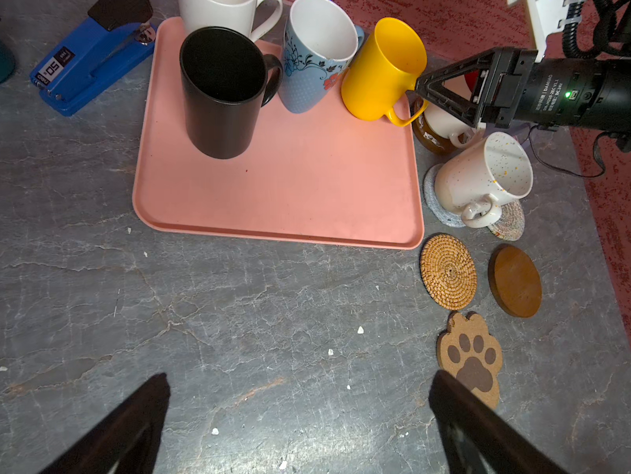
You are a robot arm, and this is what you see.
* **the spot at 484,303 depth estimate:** 17 in
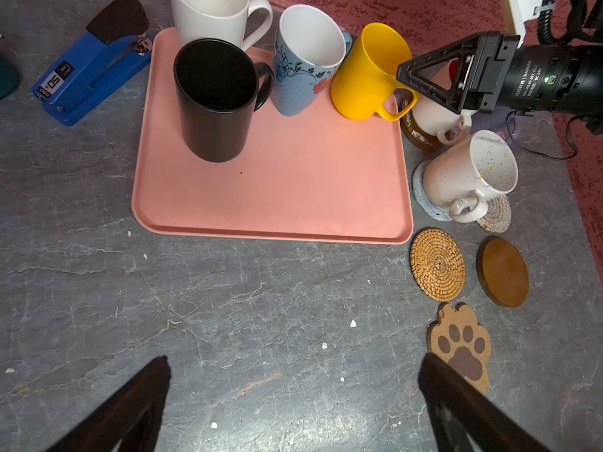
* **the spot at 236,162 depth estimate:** 13 in
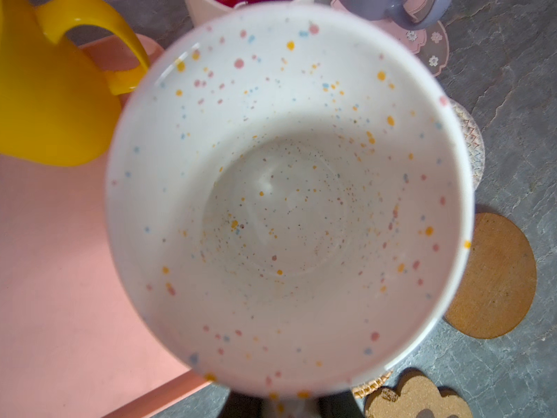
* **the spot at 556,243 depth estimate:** 9 in
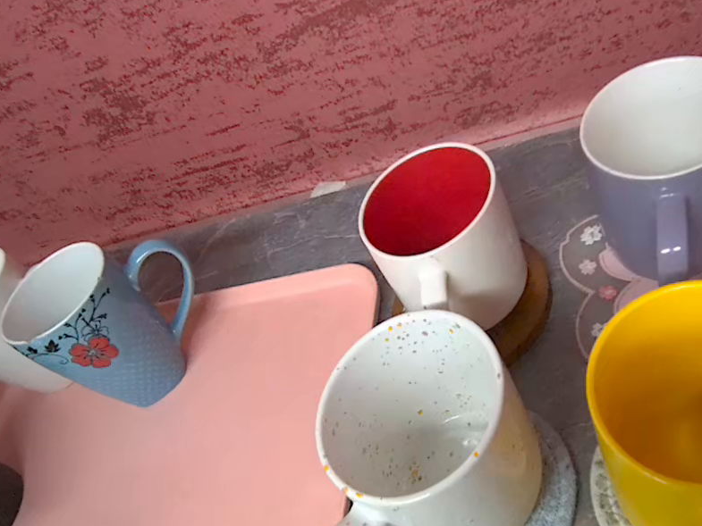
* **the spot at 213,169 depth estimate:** 24 in
